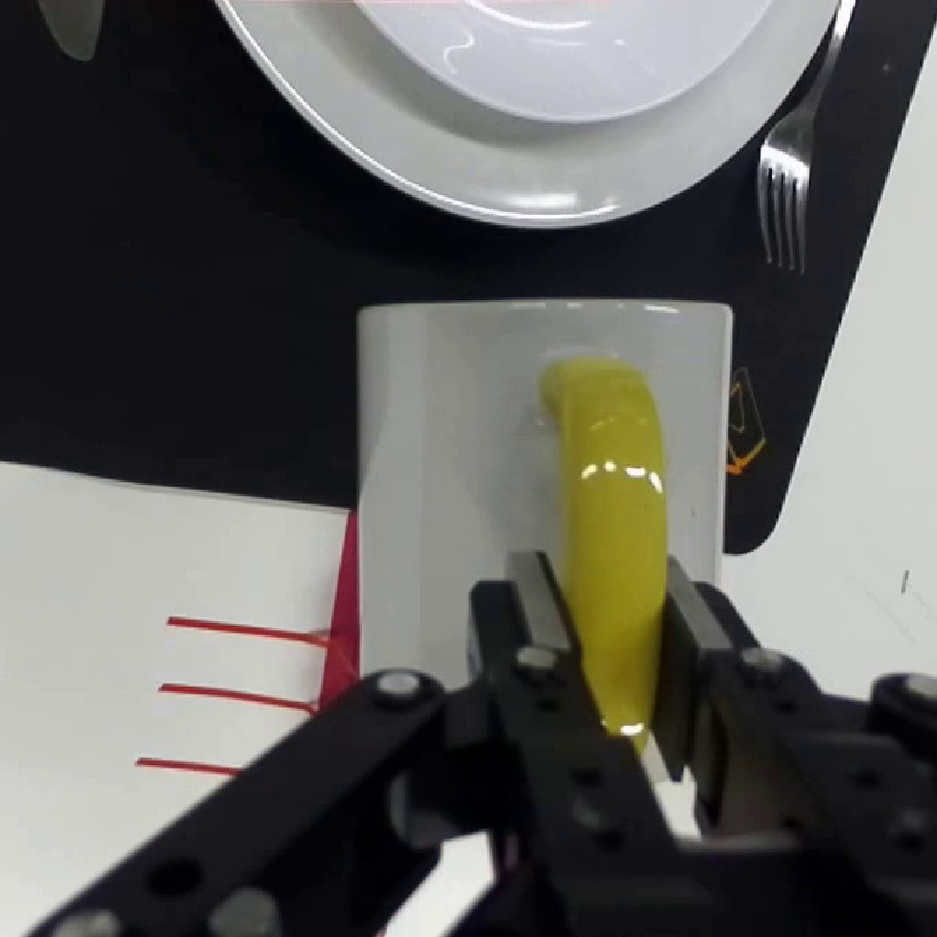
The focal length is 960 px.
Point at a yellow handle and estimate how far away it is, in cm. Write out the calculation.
Pixel: (622, 560)
Endpoints: (566, 558), (666, 546)
Span in pixels = √((666 - 566)² + (558 - 546)²) = 101 px
True span ≈ 1.6 cm
Depth = focal length · true span / span in pixels = 960 · 1.6 / 101 = 15.2 cm
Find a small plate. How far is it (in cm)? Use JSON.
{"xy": [560, 60], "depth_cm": 29.1}
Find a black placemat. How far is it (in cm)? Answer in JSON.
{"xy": [94, 249], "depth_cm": 27.9}
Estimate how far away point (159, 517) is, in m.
0.310
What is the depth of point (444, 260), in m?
0.321
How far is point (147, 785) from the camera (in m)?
0.335
